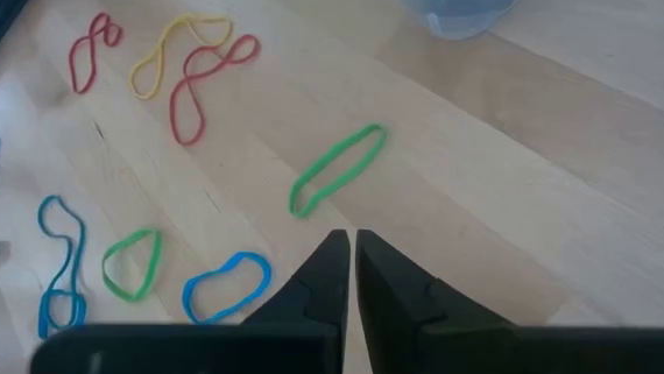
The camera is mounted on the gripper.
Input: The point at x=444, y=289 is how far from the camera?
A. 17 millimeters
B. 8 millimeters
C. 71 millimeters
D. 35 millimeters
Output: C
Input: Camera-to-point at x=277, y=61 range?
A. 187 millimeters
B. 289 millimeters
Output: B
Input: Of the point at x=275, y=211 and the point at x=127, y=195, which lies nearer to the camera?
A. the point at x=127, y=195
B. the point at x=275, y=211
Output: B
